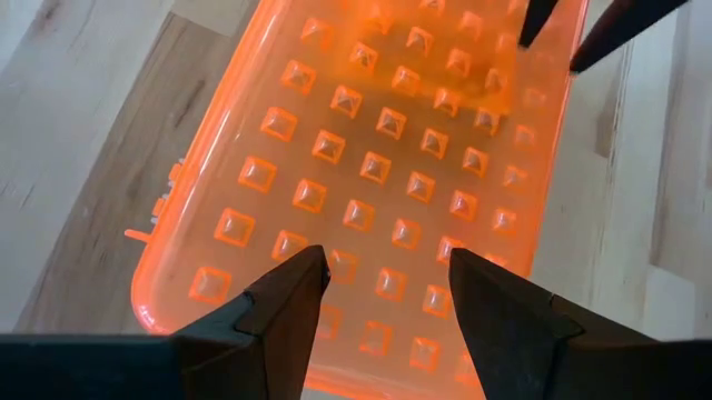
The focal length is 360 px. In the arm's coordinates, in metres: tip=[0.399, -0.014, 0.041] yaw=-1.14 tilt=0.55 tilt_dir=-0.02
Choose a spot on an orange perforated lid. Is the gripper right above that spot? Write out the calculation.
Orange perforated lid: pixel (372, 151)
Going straight down, the gripper lands at: (372, 264)
Offset right in the image ~ 0.000 m
Offset up in the image ~ 0.042 m
Image right, in the arm's axes = (cos(yaw), sin(yaw)) = (cos(-1.14), sin(-1.14)) = (0.418, -0.909)
Image up, in the arm's axes = (-sin(yaw), cos(yaw)) = (0.909, 0.418)
Move = offset right * image right + offset up * image up = 0.000 * (0.418, -0.909) + 0.042 * (0.909, 0.418) = (0.038, 0.018) m
Goal = tip + move = (0.399, -0.014) + (0.038, 0.018) = (0.437, 0.004) m
Distance to move = sqrt(0.038**2 + 0.018**2) = 0.042 m
Lined up (within 0.02 m)? 0.042 >= 0.02, so no
